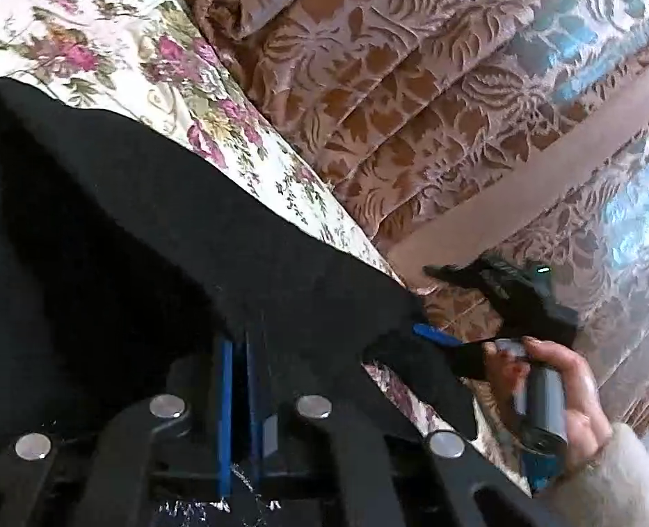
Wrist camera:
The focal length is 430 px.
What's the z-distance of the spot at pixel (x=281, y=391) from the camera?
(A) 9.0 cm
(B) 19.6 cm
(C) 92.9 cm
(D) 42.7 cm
A
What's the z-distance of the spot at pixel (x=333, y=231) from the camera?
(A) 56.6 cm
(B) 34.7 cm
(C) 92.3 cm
A
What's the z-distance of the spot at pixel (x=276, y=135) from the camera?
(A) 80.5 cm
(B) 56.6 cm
B
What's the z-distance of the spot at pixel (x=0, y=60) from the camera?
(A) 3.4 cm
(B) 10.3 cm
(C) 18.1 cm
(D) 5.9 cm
C
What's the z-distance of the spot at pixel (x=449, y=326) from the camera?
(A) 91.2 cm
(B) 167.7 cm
A
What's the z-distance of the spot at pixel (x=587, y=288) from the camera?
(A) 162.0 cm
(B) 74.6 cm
B
